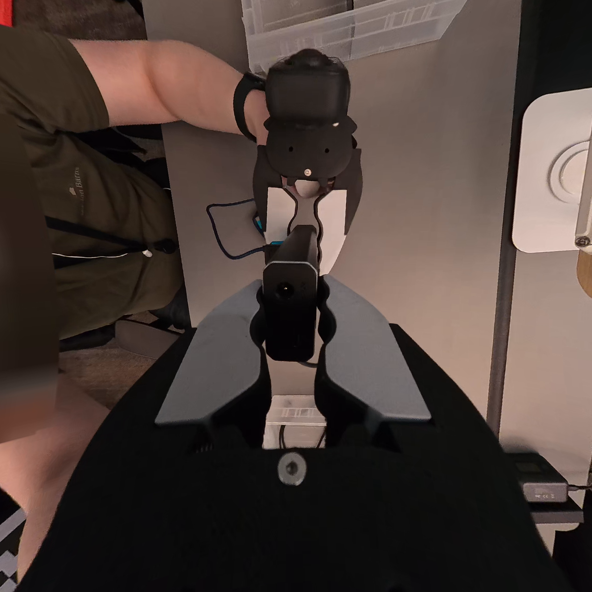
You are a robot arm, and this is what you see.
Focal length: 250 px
> Say which is more distant from the camera: the spot at <83, 329> or the spot at <140, 36>.
The spot at <140, 36>
> Checking: how far is the spot at <105, 36> from my camera right now, in millimetres?
~1122 millimeters
> From the camera, how far is the spot at <435, 359>, in millimetres?
~464 millimeters
> How far is the spot at <502, 139> from where the picture was taken, in millimetres?
~382 millimeters
